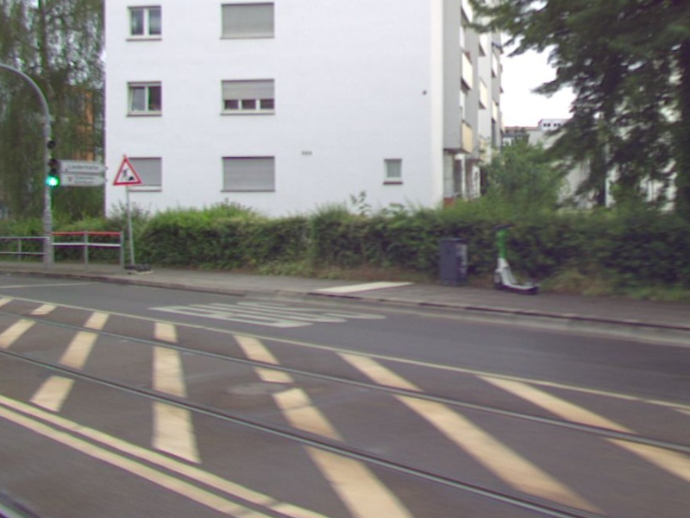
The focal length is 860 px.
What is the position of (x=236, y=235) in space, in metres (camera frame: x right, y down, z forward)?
(-2.69, -0.61, 22.41)

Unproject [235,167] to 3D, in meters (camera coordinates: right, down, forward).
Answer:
(-3.95, -3.32, 32.39)

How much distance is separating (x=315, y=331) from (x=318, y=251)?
7.95 meters

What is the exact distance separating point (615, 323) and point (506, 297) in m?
3.87

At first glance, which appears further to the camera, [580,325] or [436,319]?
[436,319]

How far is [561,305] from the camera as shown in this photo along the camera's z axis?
525 inches

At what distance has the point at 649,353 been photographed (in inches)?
386

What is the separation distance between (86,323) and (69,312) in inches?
88.5

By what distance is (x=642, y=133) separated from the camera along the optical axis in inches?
676

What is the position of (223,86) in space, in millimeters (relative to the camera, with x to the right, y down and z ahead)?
(-4391, -6194, 32231)

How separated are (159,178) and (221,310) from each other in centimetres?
1831

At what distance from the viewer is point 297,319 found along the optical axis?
1379cm

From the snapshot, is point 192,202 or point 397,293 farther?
point 192,202

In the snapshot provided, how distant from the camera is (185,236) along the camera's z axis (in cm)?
2374

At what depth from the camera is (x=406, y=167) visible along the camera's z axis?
30.7 metres

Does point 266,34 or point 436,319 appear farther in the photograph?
point 266,34

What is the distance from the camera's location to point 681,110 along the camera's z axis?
14.8 metres

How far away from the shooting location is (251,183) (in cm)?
3227

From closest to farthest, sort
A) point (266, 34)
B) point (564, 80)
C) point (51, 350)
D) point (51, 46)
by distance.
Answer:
1. point (51, 350)
2. point (564, 80)
3. point (266, 34)
4. point (51, 46)

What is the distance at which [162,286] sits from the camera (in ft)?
69.1

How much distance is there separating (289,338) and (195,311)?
4.92 meters

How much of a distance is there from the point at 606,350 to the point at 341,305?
618cm

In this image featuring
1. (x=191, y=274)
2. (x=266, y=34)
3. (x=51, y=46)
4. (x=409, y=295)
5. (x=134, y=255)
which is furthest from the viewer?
(x=51, y=46)
